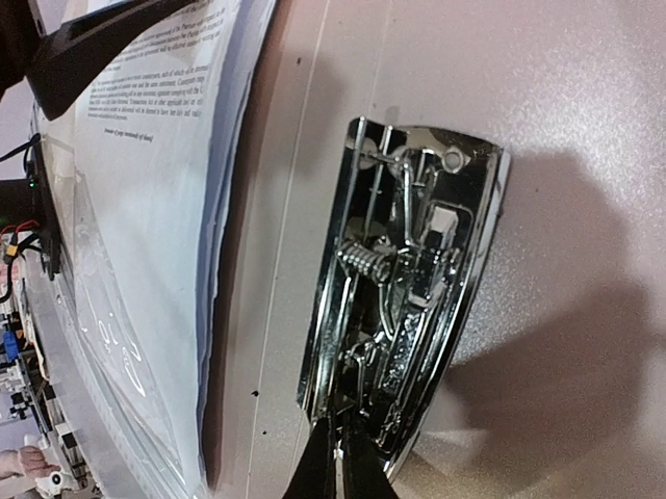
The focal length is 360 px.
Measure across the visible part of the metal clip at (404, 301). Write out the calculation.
Actual size ≈ 3.5 cm
Edges: (320, 282), (466, 315)
Size in pixels = √((466 - 320)² + (315 - 282)²) = 150 px
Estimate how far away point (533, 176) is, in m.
0.063
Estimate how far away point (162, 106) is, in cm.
12.9
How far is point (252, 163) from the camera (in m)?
0.106
